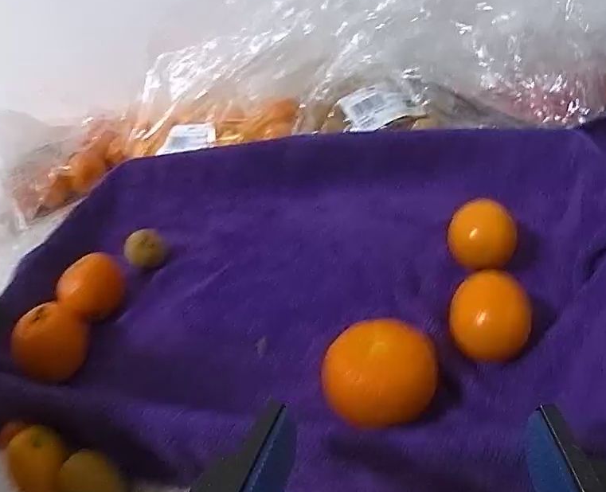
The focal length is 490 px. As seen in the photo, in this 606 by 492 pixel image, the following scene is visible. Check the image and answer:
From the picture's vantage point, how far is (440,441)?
12.2 centimetres

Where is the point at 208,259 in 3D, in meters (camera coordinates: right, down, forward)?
(-0.055, 0.007, 0.283)

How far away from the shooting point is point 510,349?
0.163 m

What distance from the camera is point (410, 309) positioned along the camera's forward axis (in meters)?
0.208

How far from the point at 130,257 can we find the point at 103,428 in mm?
135

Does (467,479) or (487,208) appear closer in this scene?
(467,479)

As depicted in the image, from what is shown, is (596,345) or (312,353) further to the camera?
(312,353)

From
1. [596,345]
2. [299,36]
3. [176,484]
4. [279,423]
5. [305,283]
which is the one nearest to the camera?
[279,423]

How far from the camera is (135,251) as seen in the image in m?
0.282

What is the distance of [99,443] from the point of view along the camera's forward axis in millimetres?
173

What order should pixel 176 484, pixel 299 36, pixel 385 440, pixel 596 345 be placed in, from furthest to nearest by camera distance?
1. pixel 299 36
2. pixel 176 484
3. pixel 596 345
4. pixel 385 440

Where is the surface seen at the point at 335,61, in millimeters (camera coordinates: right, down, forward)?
(21, -146, 371)

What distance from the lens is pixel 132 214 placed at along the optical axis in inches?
13.42

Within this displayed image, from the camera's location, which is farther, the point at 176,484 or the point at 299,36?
the point at 299,36

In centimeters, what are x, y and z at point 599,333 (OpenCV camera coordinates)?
(10.5, 3.1, 15.1)

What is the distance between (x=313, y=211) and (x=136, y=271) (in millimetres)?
115

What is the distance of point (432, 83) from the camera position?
0.315m

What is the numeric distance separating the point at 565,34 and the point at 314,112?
183 mm

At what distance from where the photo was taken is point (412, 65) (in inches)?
12.80

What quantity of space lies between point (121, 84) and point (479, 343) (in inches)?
18.66

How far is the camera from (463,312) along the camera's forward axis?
0.172 metres

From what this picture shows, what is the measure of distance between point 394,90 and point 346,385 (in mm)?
244

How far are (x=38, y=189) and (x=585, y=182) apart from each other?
42.2 centimetres
